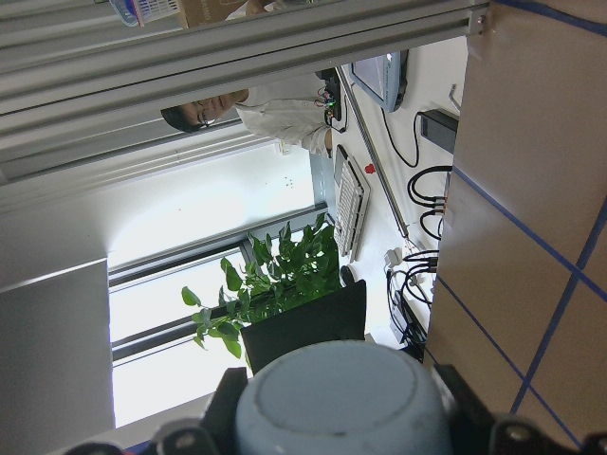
In the comparison between point (385, 221) and point (580, 179), the closer to the camera is point (580, 179).
A string stretched from point (337, 196) to point (426, 442) would measure 1363 millimeters.
In terms of distance to the camera, between point (337, 196) and point (436, 435) the larger belongs to point (337, 196).
From the viewpoint of this photo, point (399, 403) is 113 millimeters away.
As for point (426, 442) and point (95, 63), the farther away is point (95, 63).
The distance of point (580, 179) from point (436, 435) is about 437 millimeters.
The 3D distance between point (95, 63) and point (399, 403) comes to 398 millimeters.
